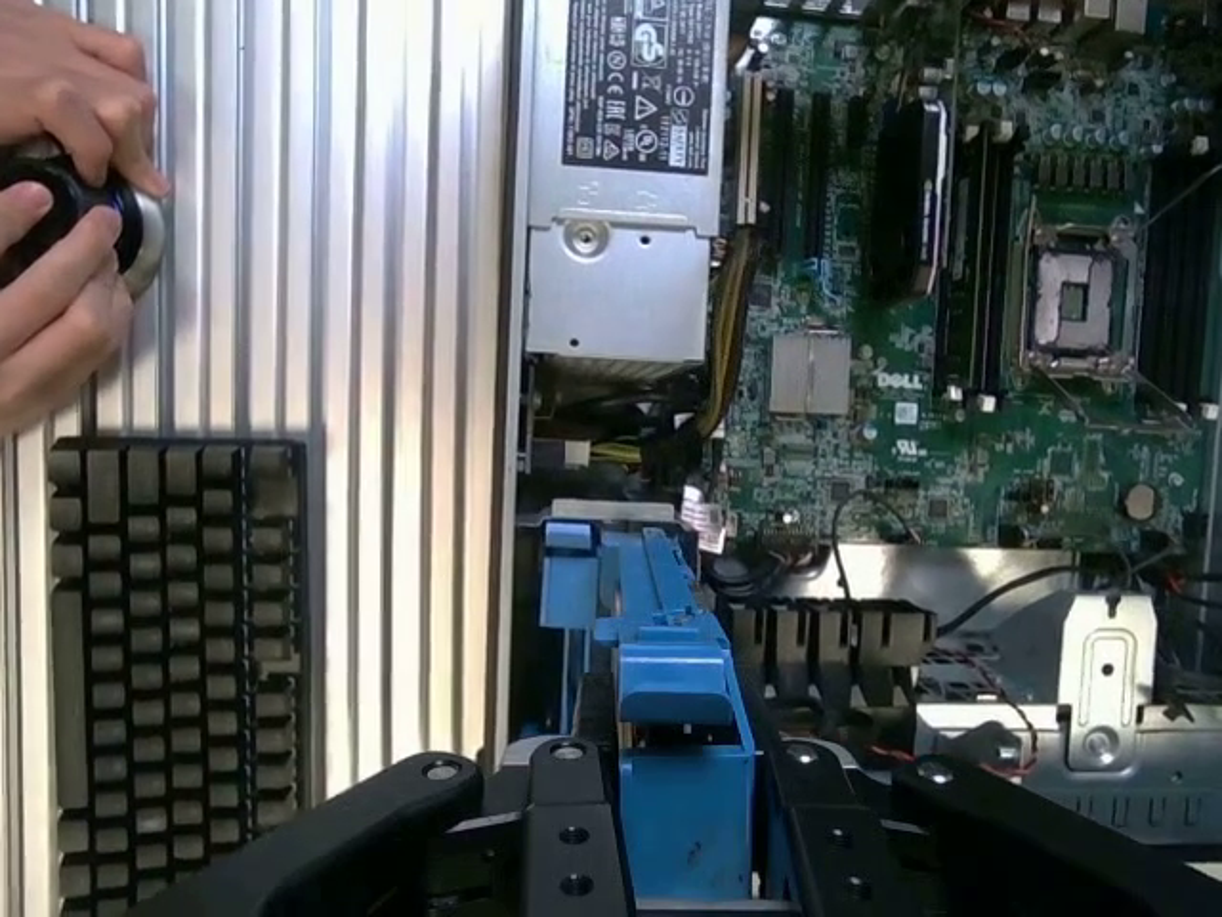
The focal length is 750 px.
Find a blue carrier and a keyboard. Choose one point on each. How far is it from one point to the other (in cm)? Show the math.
Blue carrier: at (674, 717), depth: about 11.8 cm
Keyboard: at (172, 650), depth: about 39.1 cm
Difference across the image: about 24.6 cm
Depth difference = 39.1 - 11.8 = 27.3 cm
Straight-line distance = sqrt(difference across the image^2 + depth difference^2) = sqrt(24.6^2 + 27.3^2) = 36.7 cm
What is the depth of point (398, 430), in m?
0.427
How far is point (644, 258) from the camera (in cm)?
26.1
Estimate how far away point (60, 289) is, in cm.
33.9
